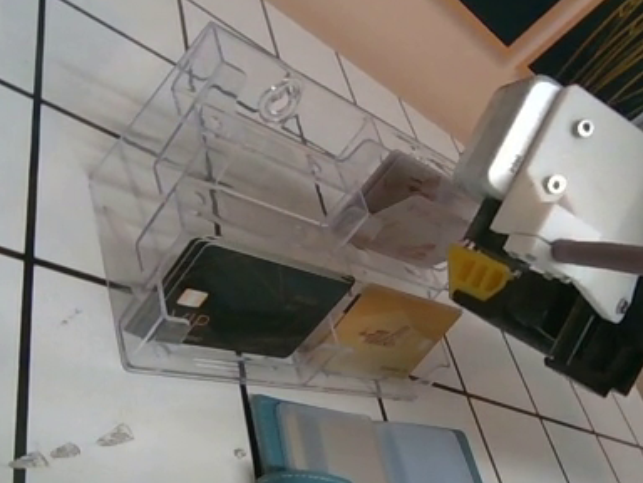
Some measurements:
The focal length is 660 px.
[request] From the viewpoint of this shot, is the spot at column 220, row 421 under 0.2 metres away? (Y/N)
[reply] N
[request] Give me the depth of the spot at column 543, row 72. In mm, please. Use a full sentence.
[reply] The spot at column 543, row 72 lies at roughly 814 millimetres from the camera.
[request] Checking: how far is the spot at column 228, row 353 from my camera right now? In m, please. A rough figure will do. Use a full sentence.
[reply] In camera coordinates, the spot at column 228, row 353 has a depth of 0.30 metres.
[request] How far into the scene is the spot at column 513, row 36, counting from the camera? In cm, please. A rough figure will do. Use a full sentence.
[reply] The estimated depth of the spot at column 513, row 36 from the camera is 77 centimetres.
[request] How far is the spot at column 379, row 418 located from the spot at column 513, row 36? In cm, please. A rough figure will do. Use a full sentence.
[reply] distance from the spot at column 379, row 418 to the spot at column 513, row 36 is roughly 55 centimetres
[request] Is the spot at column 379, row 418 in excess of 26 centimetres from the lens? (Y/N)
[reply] Y
